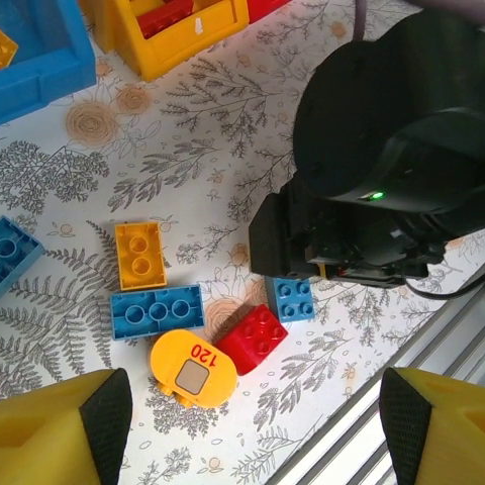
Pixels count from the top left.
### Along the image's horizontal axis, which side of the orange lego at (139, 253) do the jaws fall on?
right

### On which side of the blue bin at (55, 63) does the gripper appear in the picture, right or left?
right

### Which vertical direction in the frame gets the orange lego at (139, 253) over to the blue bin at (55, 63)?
up

